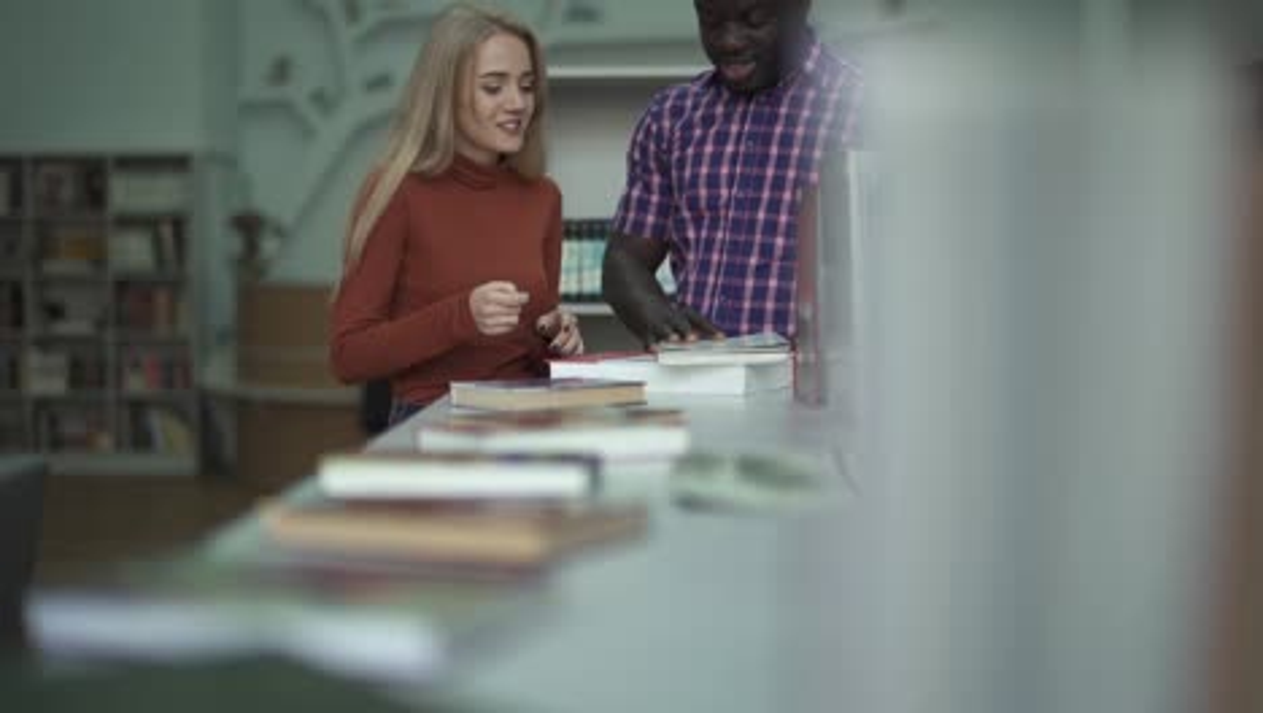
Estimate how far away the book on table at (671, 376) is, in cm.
176.6
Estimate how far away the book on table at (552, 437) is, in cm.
111.8
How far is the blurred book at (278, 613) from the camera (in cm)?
58.6
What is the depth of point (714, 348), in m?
1.764
